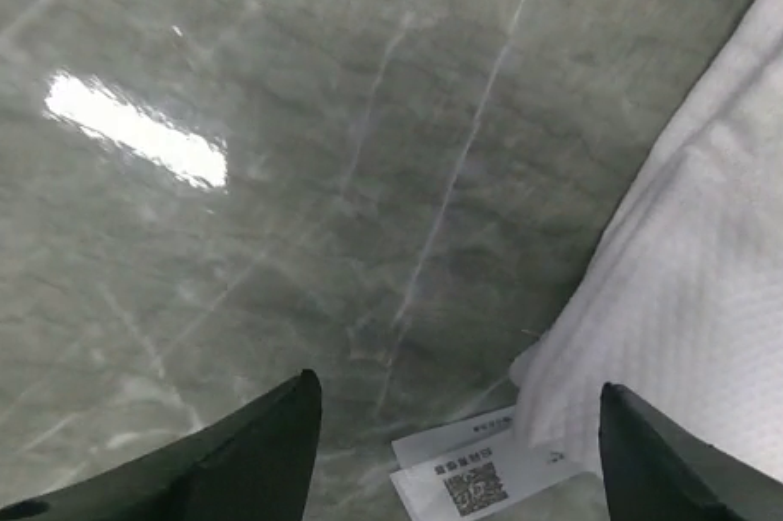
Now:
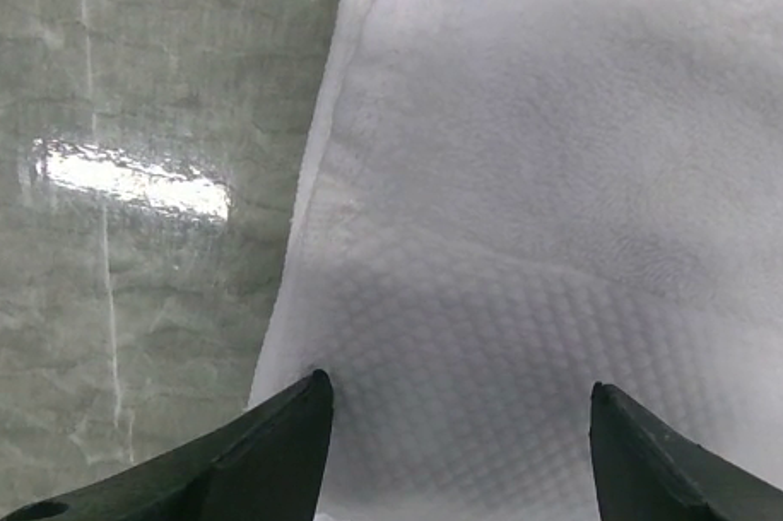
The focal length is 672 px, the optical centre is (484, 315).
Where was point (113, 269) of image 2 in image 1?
[457, 184]
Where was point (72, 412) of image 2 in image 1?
[360, 306]
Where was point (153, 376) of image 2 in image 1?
[443, 290]
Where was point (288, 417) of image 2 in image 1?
on the gripper
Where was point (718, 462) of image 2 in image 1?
on the gripper
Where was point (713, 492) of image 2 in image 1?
on the gripper
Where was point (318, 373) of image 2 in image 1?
moved
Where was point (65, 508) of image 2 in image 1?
on the gripper
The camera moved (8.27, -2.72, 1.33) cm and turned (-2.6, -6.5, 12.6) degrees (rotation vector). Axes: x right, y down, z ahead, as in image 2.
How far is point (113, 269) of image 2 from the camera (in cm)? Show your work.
In image 1: (457, 184)
Lens distortion: small
With the camera's turn undone = (457, 184) rotated by (2.6, 6.5, -12.6) degrees = (501, 153)
Shift in x = 501 - 113 = 388 px
Pixels from centre = 501 - 484 = 17 px
Depth = (focal length * move right - pixels from centre * move ahead) / shift = (672 * 8.27 - 17 * 1.33) / 388 = (5557.44 - 22.61) / 388 = 5534.83 / 388 = 14.3 cm
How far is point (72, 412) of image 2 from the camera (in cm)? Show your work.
In image 1: (360, 306)
Lens distortion: small
With the camera's turn undone = (360, 306) rotated by (2.6, 6.5, -12.6) degrees = (435, 295)
Shift in x = 435 - 72 = 363 px
Pixels from centre = 435 - 484 = -49 px
Depth = (focal length * move right - pixels from centre * move ahead) / shift = (672 * 8.27 - (-49) * 1.33) / 363 = (5557.44 - (-65.17)) / 363 = 5622.61 / 363 = 15.5 cm
